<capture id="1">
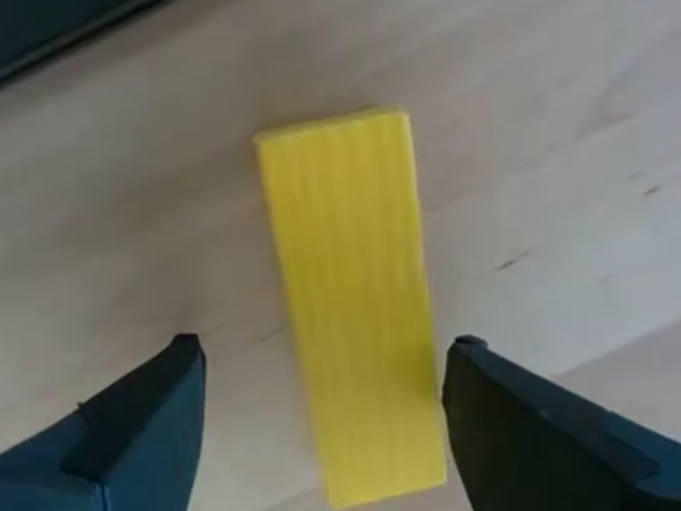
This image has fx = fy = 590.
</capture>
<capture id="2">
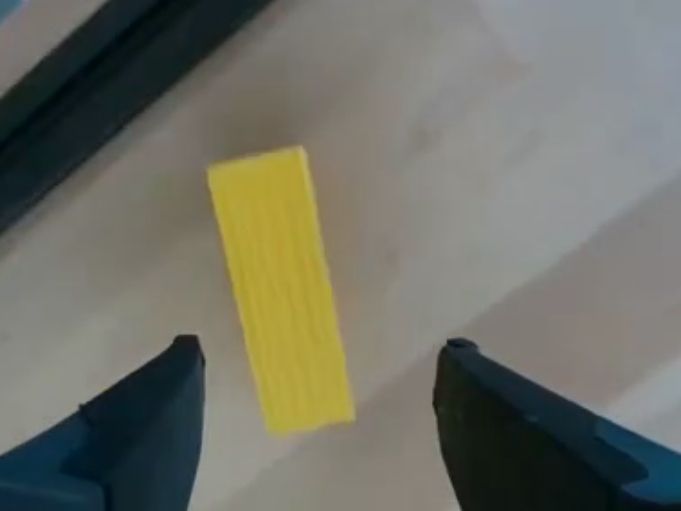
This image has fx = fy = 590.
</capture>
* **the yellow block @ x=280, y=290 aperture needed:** 23 mm
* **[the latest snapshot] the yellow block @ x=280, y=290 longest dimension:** 71 mm
